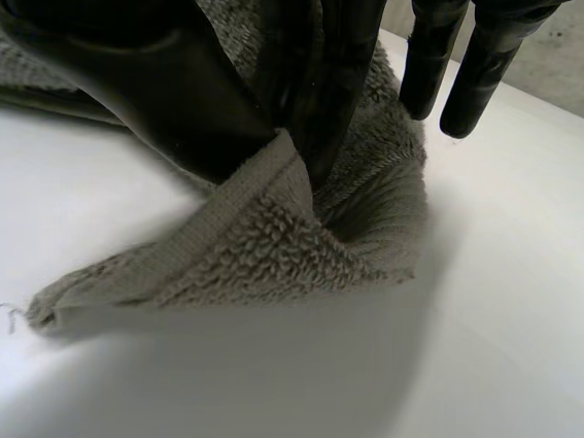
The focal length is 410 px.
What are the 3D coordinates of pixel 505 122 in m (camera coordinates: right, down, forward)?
(0.239, -0.109, 0.449)

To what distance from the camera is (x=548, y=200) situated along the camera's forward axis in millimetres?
342

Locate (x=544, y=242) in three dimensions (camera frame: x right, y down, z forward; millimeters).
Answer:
(184, 17, 291)

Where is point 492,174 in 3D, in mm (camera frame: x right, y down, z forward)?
(175, -39, 350)

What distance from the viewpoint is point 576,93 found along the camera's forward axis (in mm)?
525

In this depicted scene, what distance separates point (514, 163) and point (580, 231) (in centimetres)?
8.9

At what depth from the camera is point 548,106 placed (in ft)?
1.71

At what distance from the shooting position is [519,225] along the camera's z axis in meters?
0.30

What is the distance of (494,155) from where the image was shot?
0.38 m

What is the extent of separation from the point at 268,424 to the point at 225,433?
0.02 meters

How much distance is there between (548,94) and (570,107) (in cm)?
3.3

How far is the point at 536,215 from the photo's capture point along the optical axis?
0.32m

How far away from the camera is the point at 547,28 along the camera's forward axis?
0.52m

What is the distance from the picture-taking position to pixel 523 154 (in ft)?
1.30

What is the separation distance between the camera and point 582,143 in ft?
1.49
